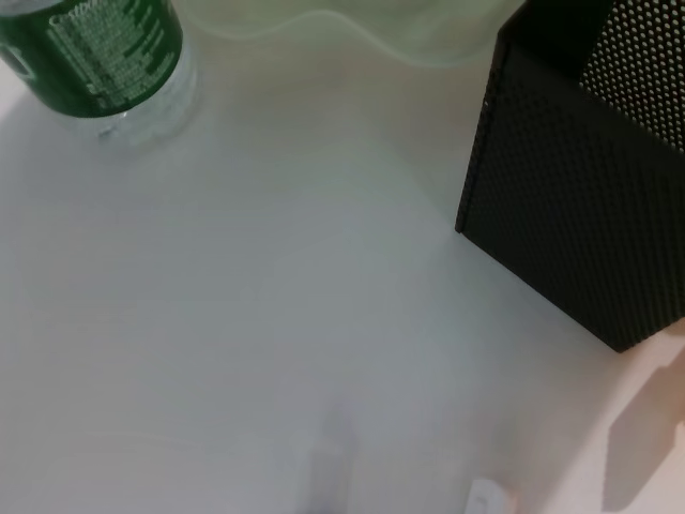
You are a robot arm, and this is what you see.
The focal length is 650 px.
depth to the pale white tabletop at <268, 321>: 23 cm.
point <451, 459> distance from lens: 21 cm.
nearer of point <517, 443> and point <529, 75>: Point <529, 75>.
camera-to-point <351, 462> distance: 21 cm.
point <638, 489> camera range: 20 cm.
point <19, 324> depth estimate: 23 cm.
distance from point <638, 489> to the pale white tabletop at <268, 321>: 13 cm.
